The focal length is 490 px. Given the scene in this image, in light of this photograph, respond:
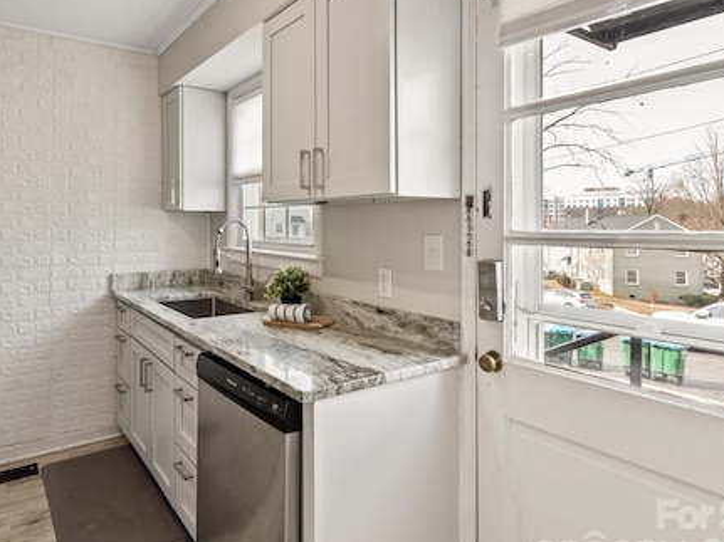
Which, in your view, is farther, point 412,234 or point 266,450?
point 412,234

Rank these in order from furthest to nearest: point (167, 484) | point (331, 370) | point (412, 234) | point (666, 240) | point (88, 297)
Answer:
point (88, 297), point (167, 484), point (412, 234), point (331, 370), point (666, 240)

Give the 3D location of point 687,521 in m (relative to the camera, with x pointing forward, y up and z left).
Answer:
(1.33, -0.58, -0.75)

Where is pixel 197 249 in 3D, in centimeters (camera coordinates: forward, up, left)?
(337, 16, 118)

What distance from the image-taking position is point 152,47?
301cm

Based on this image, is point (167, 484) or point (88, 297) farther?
point (88, 297)

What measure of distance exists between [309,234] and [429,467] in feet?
4.46

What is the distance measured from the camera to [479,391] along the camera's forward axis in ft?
5.62

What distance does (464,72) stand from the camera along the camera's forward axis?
1.66m

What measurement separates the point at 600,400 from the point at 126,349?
8.15 feet

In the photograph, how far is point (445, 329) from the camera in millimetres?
1762

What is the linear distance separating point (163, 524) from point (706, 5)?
2626 millimetres

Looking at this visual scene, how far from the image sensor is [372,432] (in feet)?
4.91

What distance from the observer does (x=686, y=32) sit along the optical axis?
1.26 meters

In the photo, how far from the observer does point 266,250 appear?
9.22ft

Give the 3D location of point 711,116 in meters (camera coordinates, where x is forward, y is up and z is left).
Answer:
(1.24, 0.36, -0.79)

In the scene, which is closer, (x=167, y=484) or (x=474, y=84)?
(x=474, y=84)

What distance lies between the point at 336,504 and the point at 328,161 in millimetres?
1085

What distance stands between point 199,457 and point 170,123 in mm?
2159

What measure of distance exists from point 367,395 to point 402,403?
149mm

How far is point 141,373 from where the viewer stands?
8.38 feet

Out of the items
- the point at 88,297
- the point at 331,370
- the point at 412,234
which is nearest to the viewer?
the point at 331,370

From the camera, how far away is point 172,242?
10.7ft
